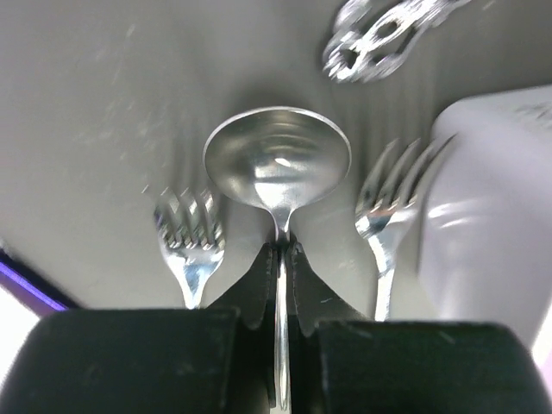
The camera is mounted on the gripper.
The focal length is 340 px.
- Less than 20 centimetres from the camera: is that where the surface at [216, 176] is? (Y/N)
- Y
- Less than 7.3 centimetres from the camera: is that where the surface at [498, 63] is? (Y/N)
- N
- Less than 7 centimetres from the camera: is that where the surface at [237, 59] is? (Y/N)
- N
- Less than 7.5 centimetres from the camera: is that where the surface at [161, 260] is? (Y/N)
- N
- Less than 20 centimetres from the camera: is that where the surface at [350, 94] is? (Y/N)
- Y
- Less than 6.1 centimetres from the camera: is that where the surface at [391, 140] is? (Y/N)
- N
